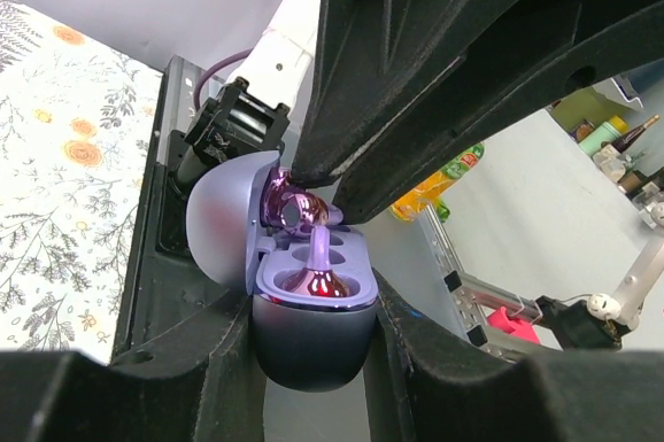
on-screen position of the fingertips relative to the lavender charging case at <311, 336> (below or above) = Above
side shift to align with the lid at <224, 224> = Left 0.8 inches
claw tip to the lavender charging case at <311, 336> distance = 2.4 inches
